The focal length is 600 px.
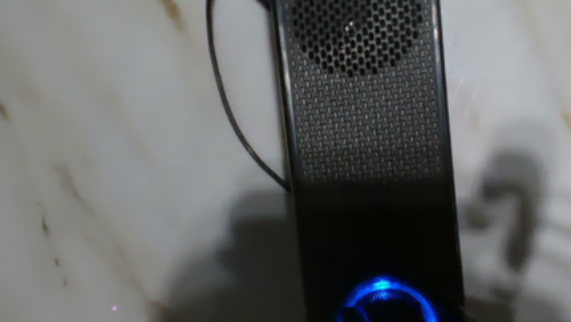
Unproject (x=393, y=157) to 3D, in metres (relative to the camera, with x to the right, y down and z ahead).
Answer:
(0.037, -0.001, 0.207)

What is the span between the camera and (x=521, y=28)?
0.263 m

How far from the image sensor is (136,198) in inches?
11.07

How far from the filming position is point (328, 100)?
0.207m

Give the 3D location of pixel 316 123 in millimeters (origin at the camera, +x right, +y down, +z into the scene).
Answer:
(11, -13, 208)

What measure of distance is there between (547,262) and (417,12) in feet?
0.450

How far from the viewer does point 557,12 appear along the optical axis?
262 millimetres

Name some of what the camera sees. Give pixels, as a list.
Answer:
- glowing ring (389, 317)
- thin cable (219, 77)

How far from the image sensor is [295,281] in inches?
10.89

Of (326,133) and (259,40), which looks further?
(259,40)

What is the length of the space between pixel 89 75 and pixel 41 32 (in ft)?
0.094

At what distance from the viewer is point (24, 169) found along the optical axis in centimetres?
28.5

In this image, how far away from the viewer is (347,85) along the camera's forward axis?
0.206 m

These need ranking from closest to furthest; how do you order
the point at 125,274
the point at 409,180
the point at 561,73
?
the point at 409,180 → the point at 561,73 → the point at 125,274

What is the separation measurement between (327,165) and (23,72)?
0.521 ft

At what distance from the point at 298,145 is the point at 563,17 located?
0.457ft

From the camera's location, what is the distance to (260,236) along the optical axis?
0.277m

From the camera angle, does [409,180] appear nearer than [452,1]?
Yes
